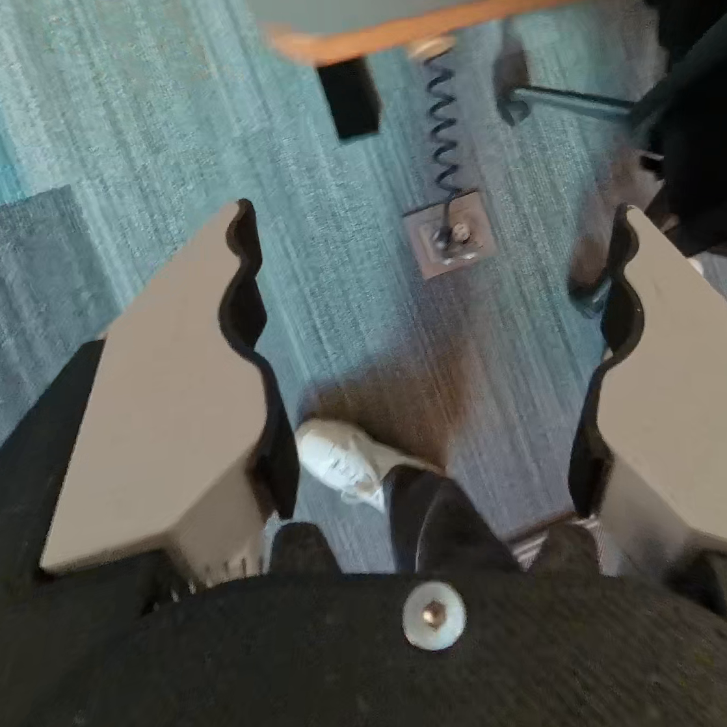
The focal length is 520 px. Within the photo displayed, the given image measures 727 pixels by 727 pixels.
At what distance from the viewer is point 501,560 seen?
62.6 centimetres

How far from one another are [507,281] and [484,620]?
96.4 cm

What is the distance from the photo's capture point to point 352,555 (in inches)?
41.85

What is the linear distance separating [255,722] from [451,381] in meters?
0.965

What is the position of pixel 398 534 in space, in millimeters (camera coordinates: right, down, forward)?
(59, 233, 820)

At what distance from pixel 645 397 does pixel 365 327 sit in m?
0.904

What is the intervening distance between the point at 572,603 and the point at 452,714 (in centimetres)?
1.5

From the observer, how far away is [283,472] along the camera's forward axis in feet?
0.256

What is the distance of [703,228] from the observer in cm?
46.7

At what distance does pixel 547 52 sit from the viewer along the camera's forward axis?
2.852 feet

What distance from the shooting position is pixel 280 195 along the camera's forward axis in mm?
921

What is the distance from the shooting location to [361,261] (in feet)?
3.115

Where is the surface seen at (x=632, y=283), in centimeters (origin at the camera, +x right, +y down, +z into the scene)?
(5.3, -1.6, 9.5)

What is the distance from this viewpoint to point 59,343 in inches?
37.98

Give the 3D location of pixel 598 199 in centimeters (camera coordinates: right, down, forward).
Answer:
(46.2, -32.1, 93.0)

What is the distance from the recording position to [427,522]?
740 mm
